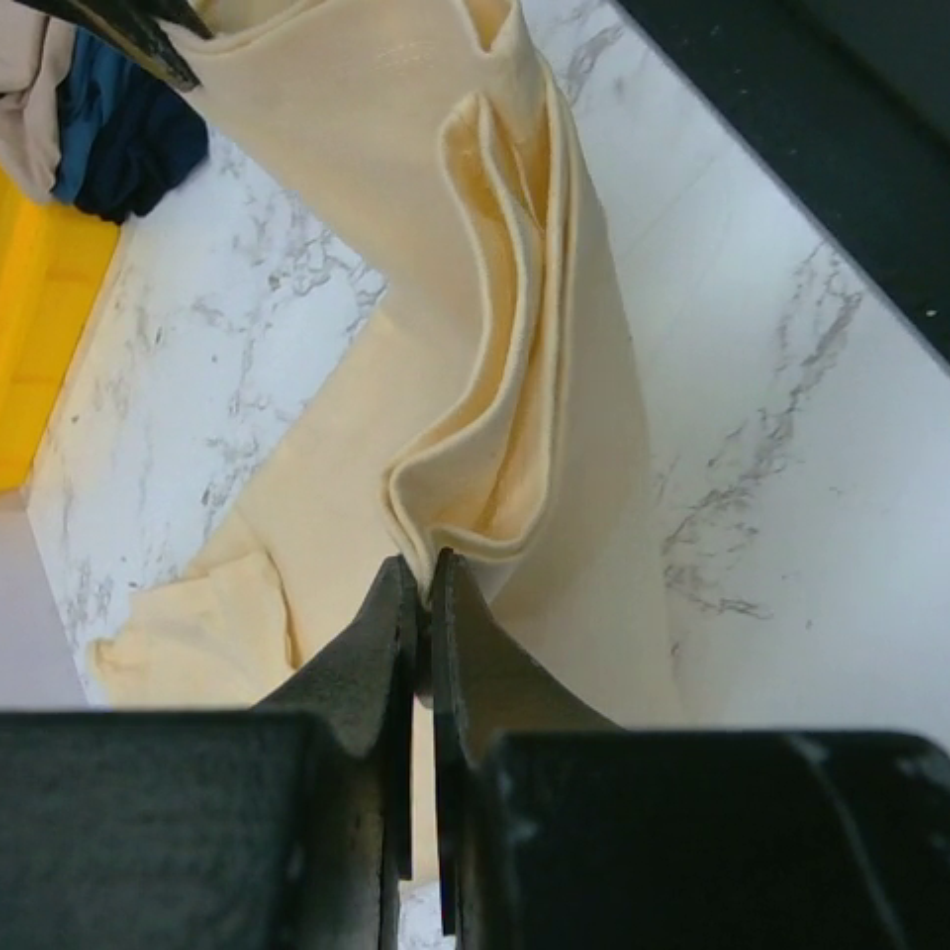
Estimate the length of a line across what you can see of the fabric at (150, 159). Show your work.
Actual size ≈ 6.5 cm
Edge pixels: (99, 134), (184, 177)
Size in the image = √((184 − 99)² + (177 − 134)²) = 95 px
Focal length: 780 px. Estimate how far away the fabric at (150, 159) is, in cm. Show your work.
Distance from the camera = focal length × actual size / size in the image = 780 × 6.5 / 95 = 53.4 cm
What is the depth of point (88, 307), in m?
0.64
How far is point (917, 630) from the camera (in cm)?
23.9
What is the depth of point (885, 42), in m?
0.23
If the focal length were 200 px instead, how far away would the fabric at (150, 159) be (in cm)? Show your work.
Distance from the camera = focal length × actual size / size in the image = 200 × 6.5 / 95 = 13.7 cm
